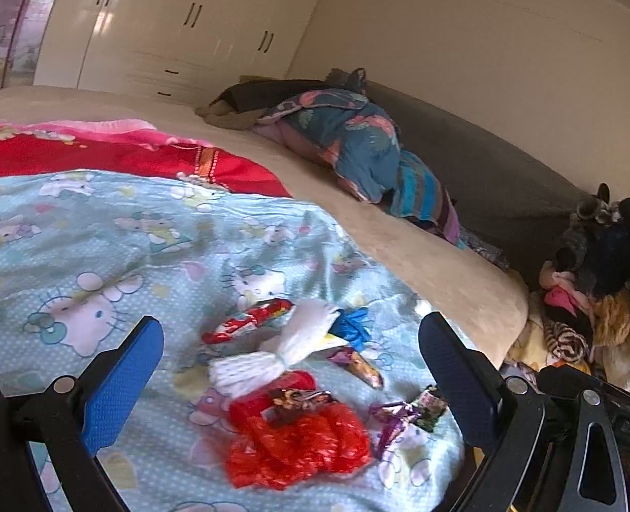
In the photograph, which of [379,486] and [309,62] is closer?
[379,486]

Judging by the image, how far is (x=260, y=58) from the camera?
2553 mm

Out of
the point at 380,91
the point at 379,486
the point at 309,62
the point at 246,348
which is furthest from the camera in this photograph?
the point at 309,62

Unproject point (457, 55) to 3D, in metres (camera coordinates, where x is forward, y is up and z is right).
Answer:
(1.734, 1.404, 1.062)

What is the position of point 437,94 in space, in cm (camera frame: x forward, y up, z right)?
(189.0, 112.2, 90.1)

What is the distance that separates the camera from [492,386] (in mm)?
72

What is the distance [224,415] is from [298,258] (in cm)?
32.8

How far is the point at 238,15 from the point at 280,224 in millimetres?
2624

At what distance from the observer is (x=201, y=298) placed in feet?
1.160

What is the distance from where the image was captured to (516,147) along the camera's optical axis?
1565mm

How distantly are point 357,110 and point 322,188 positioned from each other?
44.4cm

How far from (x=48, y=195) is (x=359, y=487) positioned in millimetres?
541

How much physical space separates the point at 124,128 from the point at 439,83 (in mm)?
2052

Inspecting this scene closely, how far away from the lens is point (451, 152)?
5.514ft

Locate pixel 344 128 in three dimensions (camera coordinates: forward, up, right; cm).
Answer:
(119.6, 51.7, 12.7)

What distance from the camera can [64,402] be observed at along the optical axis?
0.172 ft

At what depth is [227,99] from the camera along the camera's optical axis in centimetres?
150.1

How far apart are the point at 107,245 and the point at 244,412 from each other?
0.865ft

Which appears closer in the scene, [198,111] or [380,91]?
[198,111]

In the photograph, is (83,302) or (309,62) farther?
(309,62)

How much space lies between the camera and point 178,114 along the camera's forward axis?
4.455ft

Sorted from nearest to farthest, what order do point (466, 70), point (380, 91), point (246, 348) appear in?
point (246, 348) → point (466, 70) → point (380, 91)

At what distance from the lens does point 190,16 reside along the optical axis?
1.878 meters
